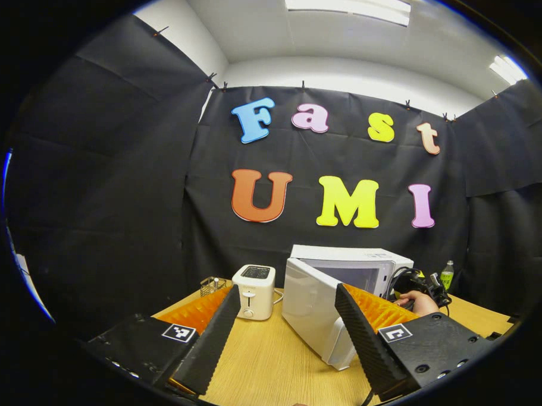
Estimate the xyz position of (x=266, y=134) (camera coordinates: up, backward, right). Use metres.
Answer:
(0.462, -1.055, -0.033)

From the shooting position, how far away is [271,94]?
3.605 ft

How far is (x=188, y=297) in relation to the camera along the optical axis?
1.921ft

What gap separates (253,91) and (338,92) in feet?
1.953

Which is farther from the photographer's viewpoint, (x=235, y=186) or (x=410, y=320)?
(x=235, y=186)

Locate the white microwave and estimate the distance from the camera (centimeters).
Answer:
(352, 263), 49.8 centimeters

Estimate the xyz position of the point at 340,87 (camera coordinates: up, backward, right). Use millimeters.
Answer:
(984, -1090, 476)

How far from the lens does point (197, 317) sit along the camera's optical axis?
8.8cm

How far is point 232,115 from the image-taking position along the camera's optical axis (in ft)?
3.591

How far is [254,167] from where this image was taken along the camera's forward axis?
1.027 metres

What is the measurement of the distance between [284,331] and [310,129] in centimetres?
112.3

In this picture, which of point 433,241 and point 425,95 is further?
point 425,95

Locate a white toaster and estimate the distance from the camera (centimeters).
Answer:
(254, 290), 48.5 centimeters

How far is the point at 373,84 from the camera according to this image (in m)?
1.079

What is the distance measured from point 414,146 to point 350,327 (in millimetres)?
1337

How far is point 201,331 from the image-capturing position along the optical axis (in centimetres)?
7.2

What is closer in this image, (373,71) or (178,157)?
(178,157)

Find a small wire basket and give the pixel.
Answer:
(210, 285)

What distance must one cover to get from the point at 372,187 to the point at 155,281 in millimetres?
1284

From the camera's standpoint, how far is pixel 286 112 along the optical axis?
3.512ft
